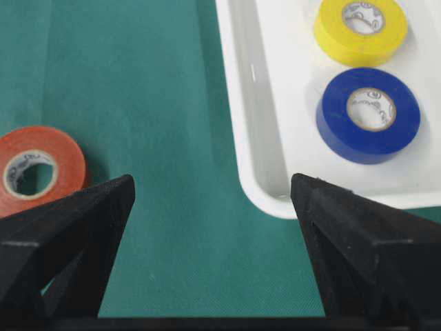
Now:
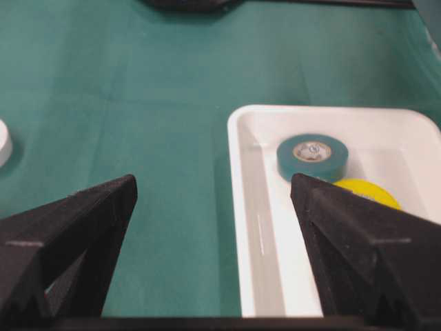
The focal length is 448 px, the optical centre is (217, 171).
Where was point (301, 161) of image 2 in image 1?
out of view
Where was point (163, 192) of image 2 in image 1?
[139, 14]
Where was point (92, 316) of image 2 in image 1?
on the gripper
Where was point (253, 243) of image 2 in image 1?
[241, 61]
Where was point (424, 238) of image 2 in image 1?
on the gripper
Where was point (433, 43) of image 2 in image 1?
out of view
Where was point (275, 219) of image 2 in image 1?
[266, 36]
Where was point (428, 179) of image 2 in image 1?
out of view
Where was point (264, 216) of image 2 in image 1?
[254, 34]
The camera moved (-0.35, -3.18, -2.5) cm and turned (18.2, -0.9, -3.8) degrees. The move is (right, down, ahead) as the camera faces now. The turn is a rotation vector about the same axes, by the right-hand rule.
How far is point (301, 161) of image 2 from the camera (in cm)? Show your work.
Same point in image 1: out of view, so can't triangulate
Depth ≈ 43.5 cm
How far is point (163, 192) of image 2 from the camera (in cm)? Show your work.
Same point in image 1: (139, 14)
Lens distortion: small
With the camera's turn undone = (139, 14) rotated by (-18.2, 0.9, 3.8) degrees = (156, 158)
Parallax in y = 158 − 192 = -34 px
Pixels from centre = 158 − 171 = -13 px
Depth = (focal length × move down − pixels from centre × move ahead) ÷ parallax = (448 × (-3.18) − (-13) × (-2.5)) ÷ (-34) = (-1424.64 − 32.5) ÷ (-34) = -1457.14 ÷ (-34) = 42.9 cm
